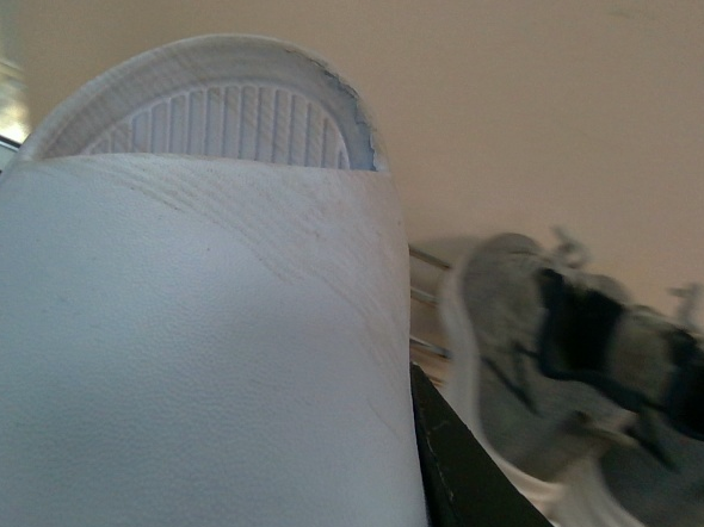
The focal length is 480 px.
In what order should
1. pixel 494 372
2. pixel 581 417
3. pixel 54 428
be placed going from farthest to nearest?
pixel 494 372 > pixel 581 417 > pixel 54 428

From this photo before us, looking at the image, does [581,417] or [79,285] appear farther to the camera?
[581,417]

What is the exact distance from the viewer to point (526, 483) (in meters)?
0.26

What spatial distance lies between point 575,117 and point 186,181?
423 millimetres

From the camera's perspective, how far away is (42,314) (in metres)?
0.07

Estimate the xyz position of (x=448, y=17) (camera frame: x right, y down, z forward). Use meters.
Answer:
(0.078, -0.199, 0.386)

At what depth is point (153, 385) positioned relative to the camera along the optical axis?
0.06 m

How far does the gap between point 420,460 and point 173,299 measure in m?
0.04

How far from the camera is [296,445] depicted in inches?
2.50

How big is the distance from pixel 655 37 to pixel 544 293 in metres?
0.24

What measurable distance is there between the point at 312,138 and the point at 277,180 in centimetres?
2.6

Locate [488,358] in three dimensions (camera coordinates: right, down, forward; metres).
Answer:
(0.088, 0.061, 0.304)

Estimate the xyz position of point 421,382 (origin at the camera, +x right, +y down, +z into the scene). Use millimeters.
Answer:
(12, 21, 83)

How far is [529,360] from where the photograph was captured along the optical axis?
0.905 ft

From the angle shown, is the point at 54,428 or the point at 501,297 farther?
the point at 501,297

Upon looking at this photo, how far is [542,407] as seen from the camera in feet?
0.82

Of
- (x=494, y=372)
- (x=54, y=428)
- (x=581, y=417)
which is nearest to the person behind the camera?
(x=54, y=428)

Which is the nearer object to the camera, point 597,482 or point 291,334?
point 291,334

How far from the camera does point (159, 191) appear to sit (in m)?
0.07

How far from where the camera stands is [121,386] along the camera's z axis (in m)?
0.06

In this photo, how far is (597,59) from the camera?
38.7cm

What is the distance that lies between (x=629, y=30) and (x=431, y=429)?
0.42 m
